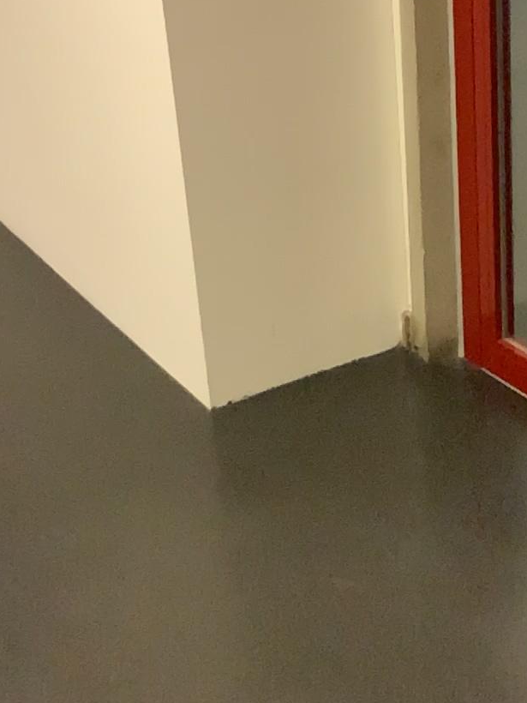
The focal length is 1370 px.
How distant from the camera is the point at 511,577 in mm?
2480

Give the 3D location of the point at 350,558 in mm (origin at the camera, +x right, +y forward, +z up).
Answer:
(163, 2580, -384)

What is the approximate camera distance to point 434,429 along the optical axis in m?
2.96

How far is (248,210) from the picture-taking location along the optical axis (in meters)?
3.00

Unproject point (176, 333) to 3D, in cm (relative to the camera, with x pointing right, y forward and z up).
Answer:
(-20, 315, 4)

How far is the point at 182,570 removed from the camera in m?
2.60

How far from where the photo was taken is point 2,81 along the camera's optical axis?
152 inches

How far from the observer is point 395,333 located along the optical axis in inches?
128

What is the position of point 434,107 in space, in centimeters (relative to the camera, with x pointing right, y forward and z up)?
(37, 295, 53)

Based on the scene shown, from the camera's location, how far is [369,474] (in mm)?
2829

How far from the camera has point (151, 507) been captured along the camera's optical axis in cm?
280

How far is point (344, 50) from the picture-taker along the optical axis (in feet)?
9.67
